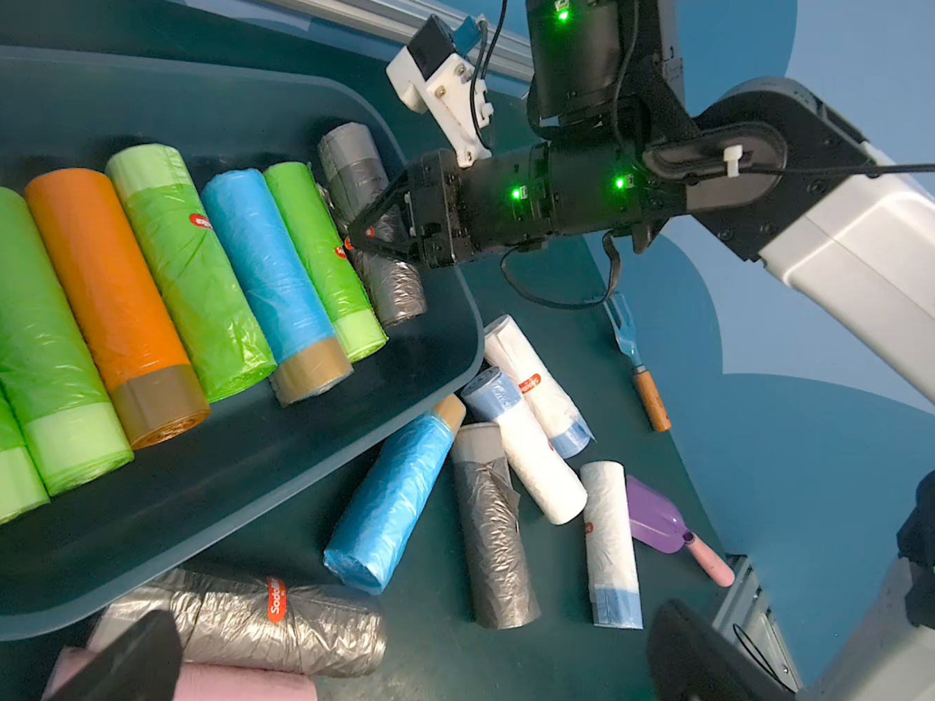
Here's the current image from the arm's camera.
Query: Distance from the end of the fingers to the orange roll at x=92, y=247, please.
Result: I estimate 9.7 inches.
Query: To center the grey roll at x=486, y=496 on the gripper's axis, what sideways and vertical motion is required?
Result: It's 2.4 inches right and 7.1 inches down.
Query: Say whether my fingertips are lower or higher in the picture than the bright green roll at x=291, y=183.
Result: In the picture, the fingertips appear lower than the bright green roll at x=291, y=183.
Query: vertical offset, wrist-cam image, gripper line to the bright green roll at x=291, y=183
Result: Jog 1.3 inches up.
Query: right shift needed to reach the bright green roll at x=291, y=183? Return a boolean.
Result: False
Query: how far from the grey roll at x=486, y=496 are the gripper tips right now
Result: 11.3 inches away.
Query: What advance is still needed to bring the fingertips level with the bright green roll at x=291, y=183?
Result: It's 11.1 inches.
